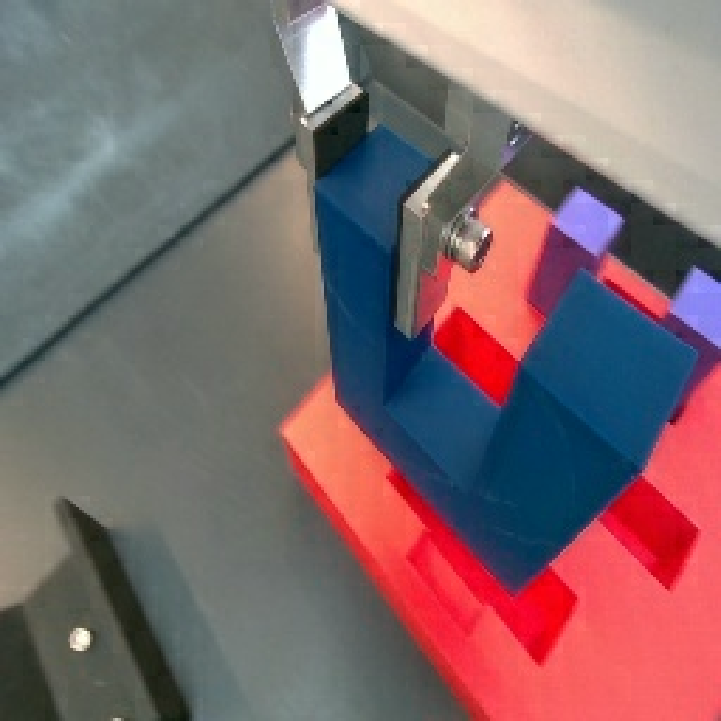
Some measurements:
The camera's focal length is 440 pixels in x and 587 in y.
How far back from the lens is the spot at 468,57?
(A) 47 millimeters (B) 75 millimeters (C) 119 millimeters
(B) 75 millimeters
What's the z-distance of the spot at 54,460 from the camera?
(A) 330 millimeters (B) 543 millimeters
(A) 330 millimeters
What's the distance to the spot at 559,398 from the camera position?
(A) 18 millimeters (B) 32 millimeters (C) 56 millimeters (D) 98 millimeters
(D) 98 millimeters
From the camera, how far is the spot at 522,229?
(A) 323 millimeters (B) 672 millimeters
(A) 323 millimeters
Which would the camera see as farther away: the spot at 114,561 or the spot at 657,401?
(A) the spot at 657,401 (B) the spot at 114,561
(B) the spot at 114,561
